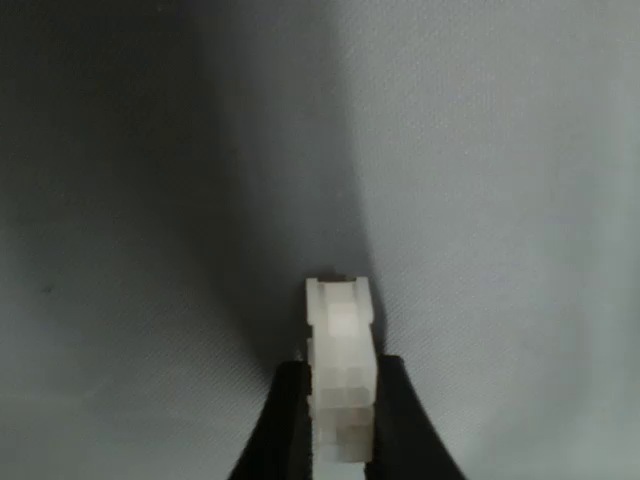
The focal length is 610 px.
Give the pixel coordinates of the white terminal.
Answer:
(340,360)

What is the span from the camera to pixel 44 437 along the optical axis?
0.128 metres

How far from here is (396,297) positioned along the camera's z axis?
10.9cm

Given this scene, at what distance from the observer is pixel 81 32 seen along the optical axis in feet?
0.294

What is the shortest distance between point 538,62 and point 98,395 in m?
0.101

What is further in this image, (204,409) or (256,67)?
(204,409)

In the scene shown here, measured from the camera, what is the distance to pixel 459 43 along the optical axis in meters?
0.088

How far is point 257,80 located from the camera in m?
0.091

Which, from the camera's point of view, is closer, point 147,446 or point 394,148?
point 394,148

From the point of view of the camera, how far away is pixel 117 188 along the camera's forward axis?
0.101 m

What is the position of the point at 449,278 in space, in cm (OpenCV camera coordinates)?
(2.3, 0.7, 10.7)

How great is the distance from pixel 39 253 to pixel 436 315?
7.1cm

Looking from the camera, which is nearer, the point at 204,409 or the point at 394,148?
the point at 394,148

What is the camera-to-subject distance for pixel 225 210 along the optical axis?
10.2 cm

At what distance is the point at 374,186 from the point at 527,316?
3.8 cm

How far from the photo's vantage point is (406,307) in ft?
0.361

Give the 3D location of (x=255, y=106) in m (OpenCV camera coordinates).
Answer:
(-0.010, -0.020, 0.093)
